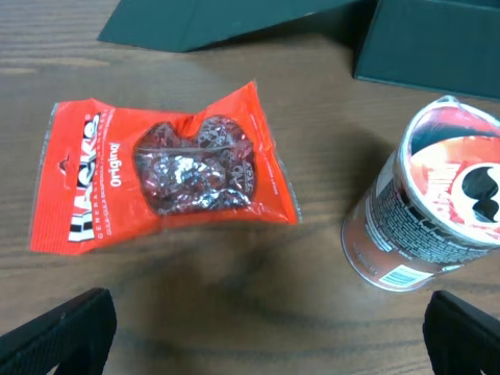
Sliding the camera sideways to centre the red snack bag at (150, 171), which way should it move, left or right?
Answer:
Left
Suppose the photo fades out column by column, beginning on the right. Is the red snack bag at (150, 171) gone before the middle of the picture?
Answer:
No
